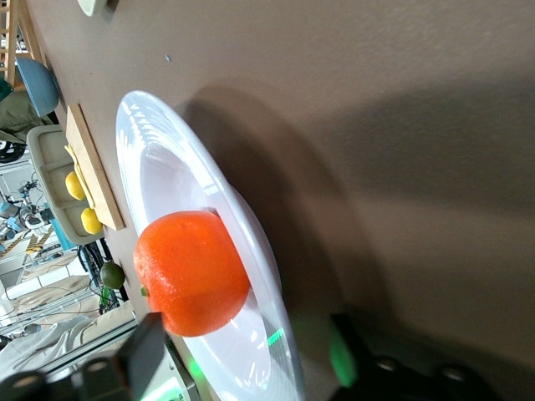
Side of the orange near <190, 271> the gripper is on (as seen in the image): right
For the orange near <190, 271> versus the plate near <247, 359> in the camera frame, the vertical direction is up.
